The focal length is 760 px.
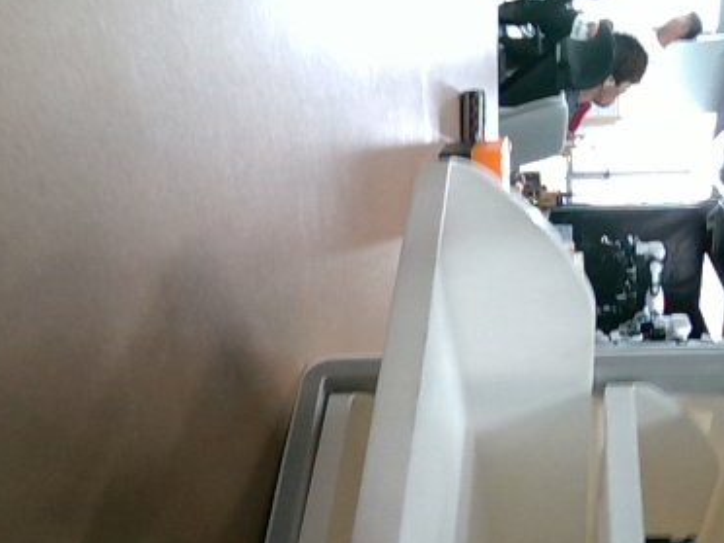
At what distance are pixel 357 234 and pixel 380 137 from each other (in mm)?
98

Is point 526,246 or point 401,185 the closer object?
point 526,246

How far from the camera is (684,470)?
1.215ft

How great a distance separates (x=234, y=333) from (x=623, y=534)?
0.576ft

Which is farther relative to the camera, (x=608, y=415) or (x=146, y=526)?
(x=608, y=415)

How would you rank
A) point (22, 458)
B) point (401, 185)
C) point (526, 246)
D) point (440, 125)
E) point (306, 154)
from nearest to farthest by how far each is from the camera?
point (22, 458), point (526, 246), point (306, 154), point (401, 185), point (440, 125)

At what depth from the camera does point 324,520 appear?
0.33m

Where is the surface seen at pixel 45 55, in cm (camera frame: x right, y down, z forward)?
(-8.1, -5.5, 19.9)

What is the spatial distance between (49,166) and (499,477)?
0.25 meters

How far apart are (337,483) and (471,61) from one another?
88.9cm

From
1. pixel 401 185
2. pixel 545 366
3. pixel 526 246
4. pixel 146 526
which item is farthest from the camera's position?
pixel 401 185

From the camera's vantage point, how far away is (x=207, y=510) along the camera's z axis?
0.28m

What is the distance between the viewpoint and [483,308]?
0.31m

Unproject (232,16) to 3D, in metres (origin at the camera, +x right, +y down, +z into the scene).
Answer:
(-0.052, -0.101, 0.313)

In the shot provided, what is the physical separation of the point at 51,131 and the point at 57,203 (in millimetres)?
18

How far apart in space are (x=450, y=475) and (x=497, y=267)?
3.82 inches

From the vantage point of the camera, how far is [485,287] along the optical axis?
0.990ft

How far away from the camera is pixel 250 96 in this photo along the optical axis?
0.33 metres

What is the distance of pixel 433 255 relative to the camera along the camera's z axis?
0.22 metres

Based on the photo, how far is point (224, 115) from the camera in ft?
0.99

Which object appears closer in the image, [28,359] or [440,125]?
[28,359]

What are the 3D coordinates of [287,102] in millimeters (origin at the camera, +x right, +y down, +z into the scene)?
(-36, -80, 371)

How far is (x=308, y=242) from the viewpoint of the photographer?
0.40 metres
